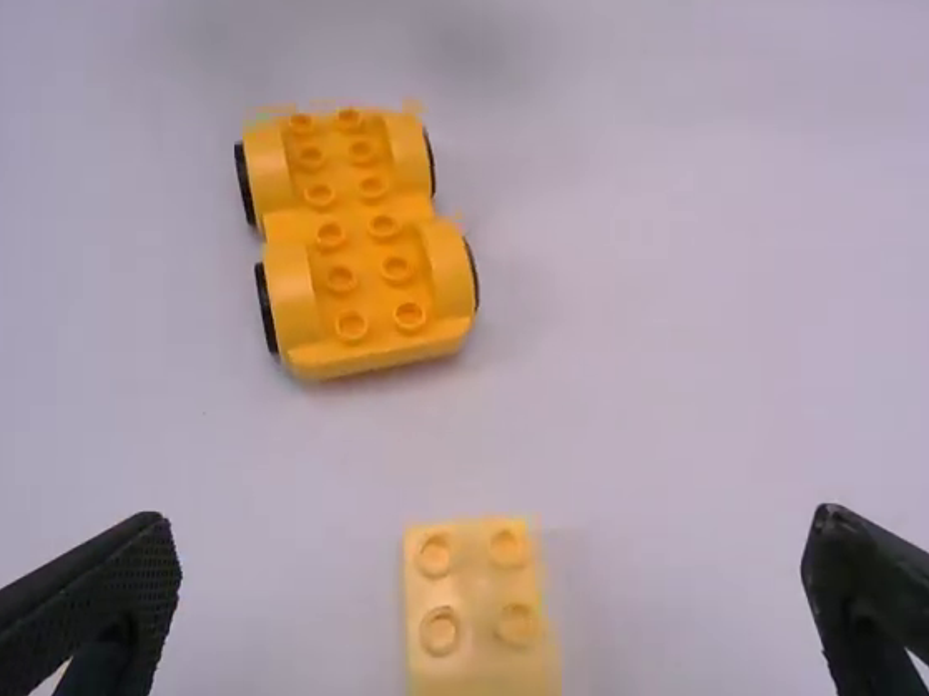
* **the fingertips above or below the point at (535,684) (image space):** Above.
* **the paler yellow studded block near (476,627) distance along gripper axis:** 3 centimeters.
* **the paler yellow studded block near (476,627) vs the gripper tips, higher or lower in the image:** Lower.
